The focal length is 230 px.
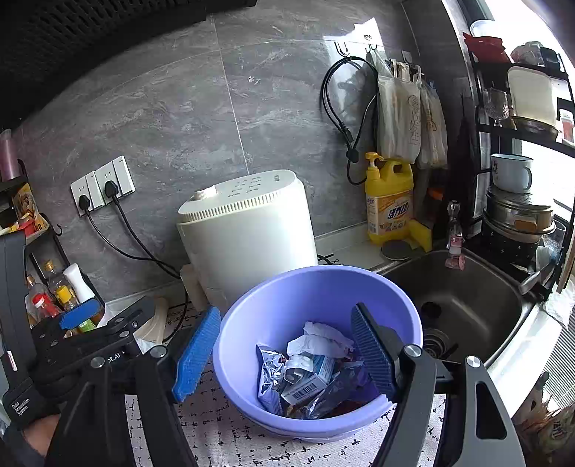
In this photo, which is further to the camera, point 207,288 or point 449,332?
point 449,332

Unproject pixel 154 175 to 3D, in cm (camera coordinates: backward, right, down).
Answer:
(-42.6, -28.8, -13.1)

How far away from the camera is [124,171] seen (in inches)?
15.36

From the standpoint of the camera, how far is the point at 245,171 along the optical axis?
1.594 feet

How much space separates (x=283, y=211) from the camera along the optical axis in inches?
11.42

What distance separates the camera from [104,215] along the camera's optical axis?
41.3cm

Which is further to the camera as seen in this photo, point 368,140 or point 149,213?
point 368,140

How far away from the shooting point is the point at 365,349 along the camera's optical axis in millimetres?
87

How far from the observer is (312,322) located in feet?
0.972

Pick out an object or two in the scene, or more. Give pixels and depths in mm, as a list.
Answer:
- sink [470, 300]: 436 mm
- collected trash [314, 374]: 210 mm

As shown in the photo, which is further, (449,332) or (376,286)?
(449,332)

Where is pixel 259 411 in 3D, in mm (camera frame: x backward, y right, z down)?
(-124, -20, 125)

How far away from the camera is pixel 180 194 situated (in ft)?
1.509

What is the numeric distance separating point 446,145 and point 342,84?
320 millimetres

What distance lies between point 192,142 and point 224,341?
0.403 meters

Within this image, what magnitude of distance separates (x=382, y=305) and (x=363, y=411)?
134mm

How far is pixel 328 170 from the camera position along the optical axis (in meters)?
0.536

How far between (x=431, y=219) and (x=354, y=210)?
10.07 inches
